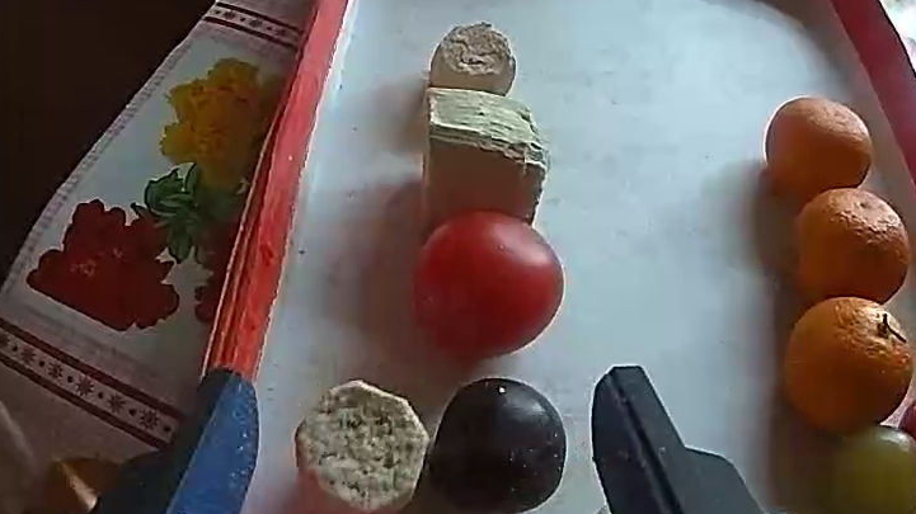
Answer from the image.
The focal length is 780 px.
[request] Depth from the camera, the red-rimmed tray at (x=662, y=5) as reference: is the red tomato at (x=485, y=281) closer or farther?
[reply] closer
[request] Please say whether the red-rimmed tray at (x=662, y=5) appears left or right of the red tomato at (x=485, y=281) in the photo.
[reply] right
[request] In the camera image, is the red-rimmed tray at (x=662, y=5) up or down from the red tomato at (x=485, y=281)?
[reply] up
[request] In this gripper camera view, is the red tomato at (x=485, y=281) narrow enough to fit between fingers that open to 2 cm?
[reply] no
